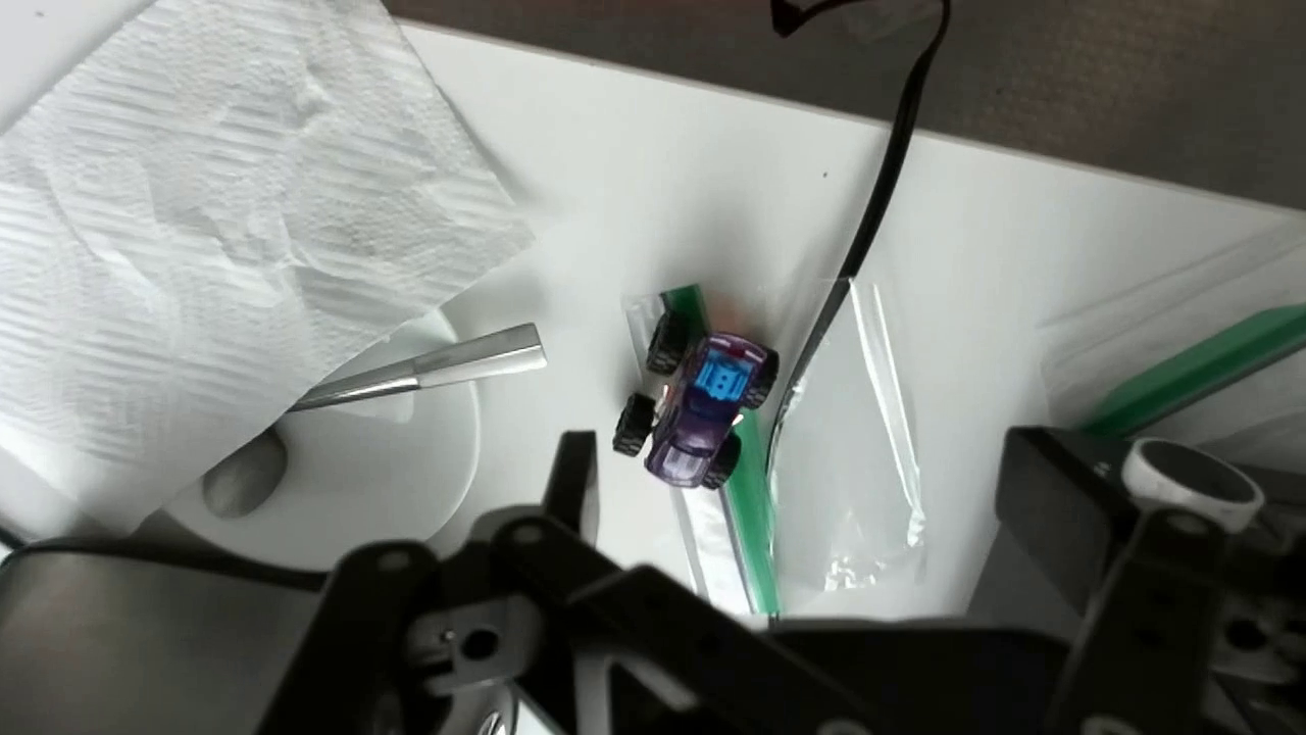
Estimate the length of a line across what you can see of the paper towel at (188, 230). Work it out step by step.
Actual size ≈ 15.5 cm
Edge pixels: (73, 66), (304, 393)
Size in the image = √((304 − 73)² + (393 − 66)²) = 400 px
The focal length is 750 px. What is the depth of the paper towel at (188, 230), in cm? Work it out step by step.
Distance from the camera = focal length × actual size / size in the image = 750 × 15.5 / 400 = 29.1 cm
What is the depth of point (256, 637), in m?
0.33
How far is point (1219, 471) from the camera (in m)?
0.27
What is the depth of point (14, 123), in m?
0.30
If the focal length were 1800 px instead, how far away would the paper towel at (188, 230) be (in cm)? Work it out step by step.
Distance from the camera = focal length × actual size / size in the image = 1800 × 15.5 / 400 = 69.8 cm
